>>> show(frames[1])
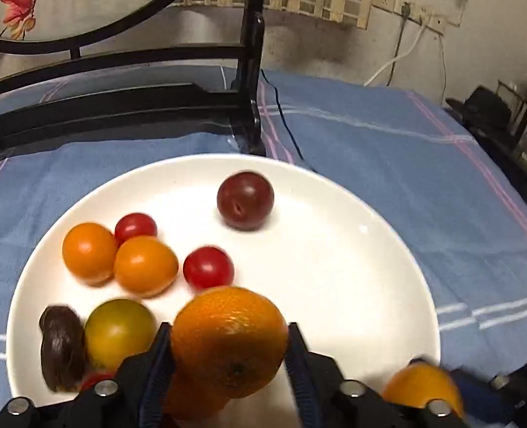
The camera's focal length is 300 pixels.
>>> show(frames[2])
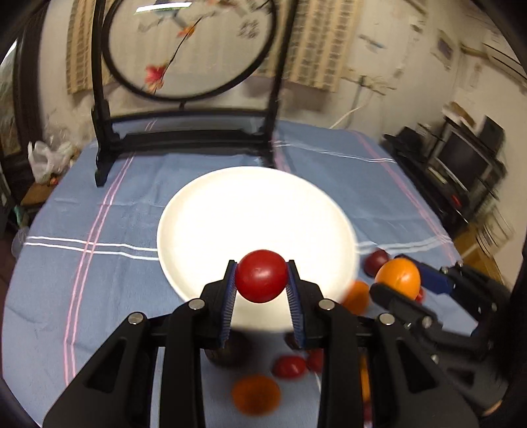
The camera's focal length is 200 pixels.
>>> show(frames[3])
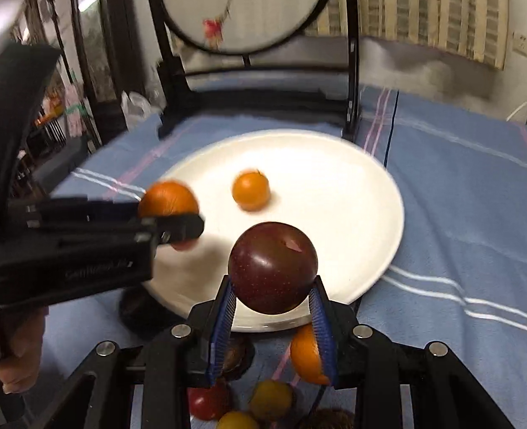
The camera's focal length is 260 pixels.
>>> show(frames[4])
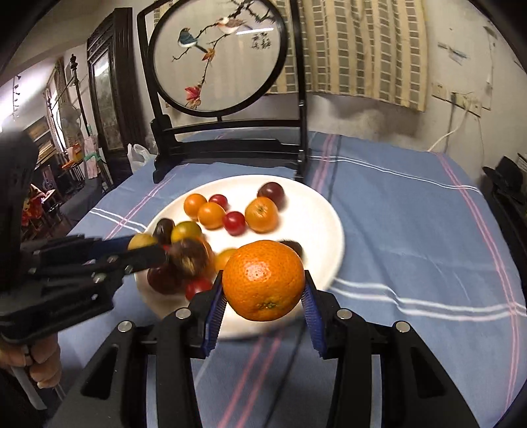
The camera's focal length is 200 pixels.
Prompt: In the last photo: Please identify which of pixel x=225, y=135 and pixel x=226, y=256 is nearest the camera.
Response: Pixel x=226, y=256 is nearer.

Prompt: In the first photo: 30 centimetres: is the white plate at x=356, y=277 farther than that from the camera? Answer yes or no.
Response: No

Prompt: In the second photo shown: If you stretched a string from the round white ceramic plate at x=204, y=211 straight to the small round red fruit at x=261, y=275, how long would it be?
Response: It comes to 20.3 centimetres.

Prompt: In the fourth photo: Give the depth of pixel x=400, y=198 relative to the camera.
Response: I'd estimate 29.9 centimetres.

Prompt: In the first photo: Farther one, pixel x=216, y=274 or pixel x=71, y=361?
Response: Pixel x=216, y=274 is deeper.

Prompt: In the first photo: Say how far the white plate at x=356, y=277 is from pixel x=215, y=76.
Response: Straight line: 37.7 centimetres.

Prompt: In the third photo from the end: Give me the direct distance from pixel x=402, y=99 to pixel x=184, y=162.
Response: My estimate is 141.0 centimetres.

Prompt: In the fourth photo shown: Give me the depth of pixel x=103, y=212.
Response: 35.3 centimetres.

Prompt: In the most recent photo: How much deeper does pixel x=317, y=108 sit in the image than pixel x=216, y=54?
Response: 59.7 centimetres more distance.

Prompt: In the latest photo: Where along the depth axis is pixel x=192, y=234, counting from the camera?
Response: 23.5 centimetres from the camera.

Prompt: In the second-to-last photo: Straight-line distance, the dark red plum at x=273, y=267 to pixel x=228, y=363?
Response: Around 9.6 centimetres.

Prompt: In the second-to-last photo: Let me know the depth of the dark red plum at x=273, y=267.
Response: It's 10.0 centimetres away.

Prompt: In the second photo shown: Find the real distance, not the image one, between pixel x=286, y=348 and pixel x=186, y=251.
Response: Straight line: 16.3 centimetres.

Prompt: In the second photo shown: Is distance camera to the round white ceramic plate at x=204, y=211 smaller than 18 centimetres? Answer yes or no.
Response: No

